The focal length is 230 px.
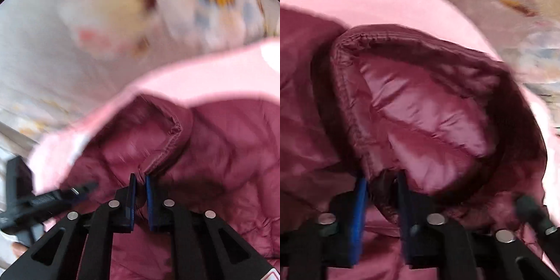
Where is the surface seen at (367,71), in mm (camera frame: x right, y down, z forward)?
(-35, -47, 146)

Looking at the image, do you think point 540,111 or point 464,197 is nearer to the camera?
point 464,197

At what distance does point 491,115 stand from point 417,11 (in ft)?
0.45

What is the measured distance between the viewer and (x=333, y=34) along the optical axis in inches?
5.06

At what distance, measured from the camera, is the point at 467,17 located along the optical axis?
0.28m

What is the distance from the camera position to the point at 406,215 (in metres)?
0.09

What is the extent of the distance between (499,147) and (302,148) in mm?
193

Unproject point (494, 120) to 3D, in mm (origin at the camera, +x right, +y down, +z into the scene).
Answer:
(81, -20, 236)

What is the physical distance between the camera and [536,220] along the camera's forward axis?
0.16 meters

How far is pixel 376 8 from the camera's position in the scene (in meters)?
0.18

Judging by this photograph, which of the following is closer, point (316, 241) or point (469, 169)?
point (316, 241)

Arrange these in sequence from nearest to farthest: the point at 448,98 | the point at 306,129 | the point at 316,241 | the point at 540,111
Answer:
the point at 316,241, the point at 306,129, the point at 448,98, the point at 540,111

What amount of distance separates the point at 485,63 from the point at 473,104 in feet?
0.15

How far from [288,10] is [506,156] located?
235 mm

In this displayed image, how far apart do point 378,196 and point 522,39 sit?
0.31m

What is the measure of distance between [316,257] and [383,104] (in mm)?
118

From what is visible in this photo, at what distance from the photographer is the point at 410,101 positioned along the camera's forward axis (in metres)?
0.17

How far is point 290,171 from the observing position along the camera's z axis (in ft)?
0.36

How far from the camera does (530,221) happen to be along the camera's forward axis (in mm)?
161

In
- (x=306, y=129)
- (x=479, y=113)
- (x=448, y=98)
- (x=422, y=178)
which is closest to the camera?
(x=306, y=129)

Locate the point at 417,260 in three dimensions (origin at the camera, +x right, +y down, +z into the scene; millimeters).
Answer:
(1, 42, 70)

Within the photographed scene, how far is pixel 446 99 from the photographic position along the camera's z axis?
19.5 centimetres

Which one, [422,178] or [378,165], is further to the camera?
[422,178]
